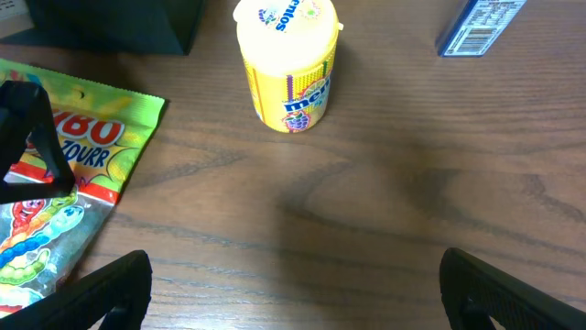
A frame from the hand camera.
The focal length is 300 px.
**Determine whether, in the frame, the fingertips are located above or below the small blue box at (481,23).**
In the frame, the fingertips are below the small blue box at (481,23).

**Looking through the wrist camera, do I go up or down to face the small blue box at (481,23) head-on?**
Camera frame says up.

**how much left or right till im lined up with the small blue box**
Maybe 0.140 m to the right.

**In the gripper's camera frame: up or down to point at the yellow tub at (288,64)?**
Move up in the image.

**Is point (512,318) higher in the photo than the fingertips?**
No.

